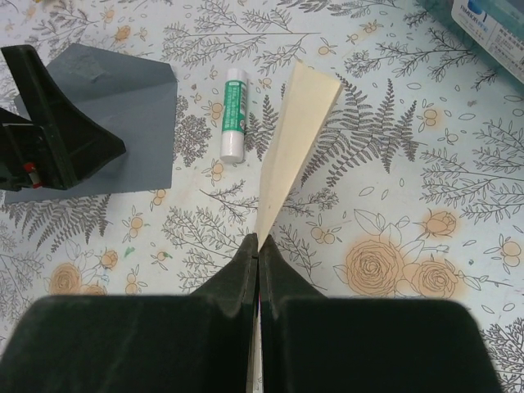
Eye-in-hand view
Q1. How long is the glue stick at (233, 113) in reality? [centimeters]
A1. About 8.4 centimeters

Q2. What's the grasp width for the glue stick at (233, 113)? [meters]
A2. About 0.020 meters

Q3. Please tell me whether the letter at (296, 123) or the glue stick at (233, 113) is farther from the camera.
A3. The glue stick

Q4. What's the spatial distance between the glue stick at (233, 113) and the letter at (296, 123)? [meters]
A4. About 0.170 meters

